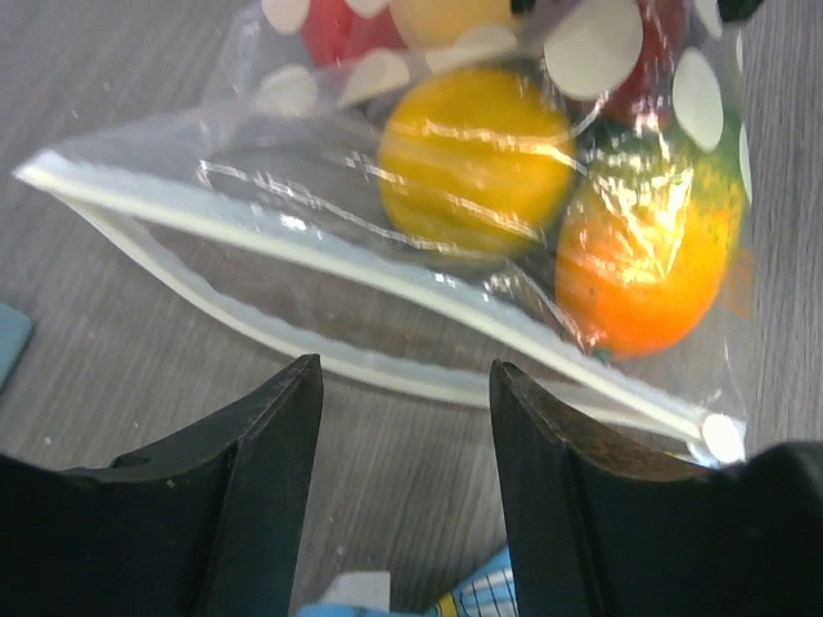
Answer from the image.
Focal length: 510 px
is the yellow fruit over 4 cm wide
Yes or no?

Yes.

The orange-green mango at (646, 250) is how far from the zip strip at (322, 250)? Use centimetres.

About 9.5 cm.

Which is nearest the camera out of the zip strip and the yellow fruit?

The zip strip.

